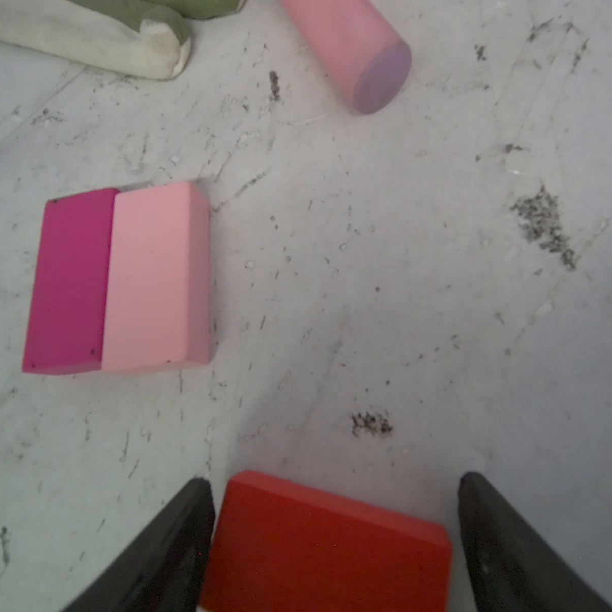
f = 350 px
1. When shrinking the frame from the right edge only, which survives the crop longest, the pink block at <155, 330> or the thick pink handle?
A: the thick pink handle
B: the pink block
B: the pink block
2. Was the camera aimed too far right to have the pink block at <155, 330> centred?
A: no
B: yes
B: yes
